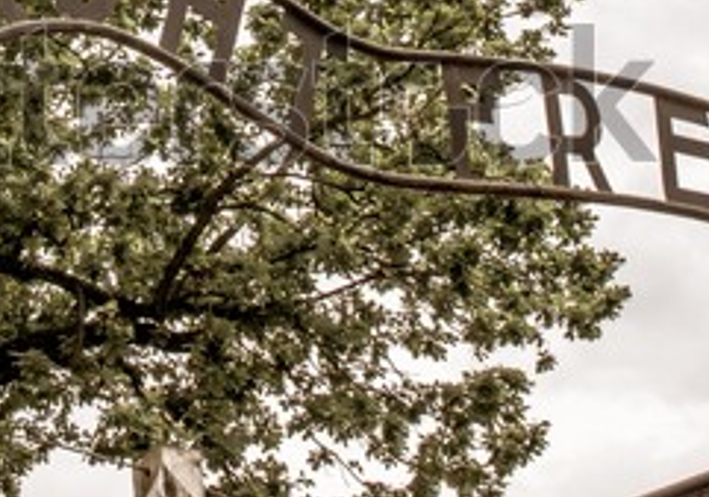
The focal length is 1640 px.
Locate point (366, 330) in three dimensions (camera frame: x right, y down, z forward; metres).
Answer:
(0.09, 0.70, 14.24)

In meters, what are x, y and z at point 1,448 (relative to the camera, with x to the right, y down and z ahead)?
(-3.11, 1.77, 14.35)

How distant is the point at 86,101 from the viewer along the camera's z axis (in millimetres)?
13114

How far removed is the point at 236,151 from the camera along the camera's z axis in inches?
522

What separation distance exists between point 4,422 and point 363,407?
10.3 ft

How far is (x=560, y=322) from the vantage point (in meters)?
14.4

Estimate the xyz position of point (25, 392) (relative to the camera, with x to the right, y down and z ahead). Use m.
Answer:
(-2.69, 1.18, 13.29)

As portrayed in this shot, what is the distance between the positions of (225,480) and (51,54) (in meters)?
4.29

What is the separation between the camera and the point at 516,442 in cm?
1490

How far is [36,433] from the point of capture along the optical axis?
566 inches

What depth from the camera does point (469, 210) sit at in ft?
45.1

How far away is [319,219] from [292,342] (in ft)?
3.98

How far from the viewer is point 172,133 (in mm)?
13330

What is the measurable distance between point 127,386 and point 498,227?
335 cm

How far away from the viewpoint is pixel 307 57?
731 centimetres

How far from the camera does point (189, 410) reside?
46.5ft

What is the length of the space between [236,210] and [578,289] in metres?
3.03

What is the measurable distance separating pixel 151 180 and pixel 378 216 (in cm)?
194
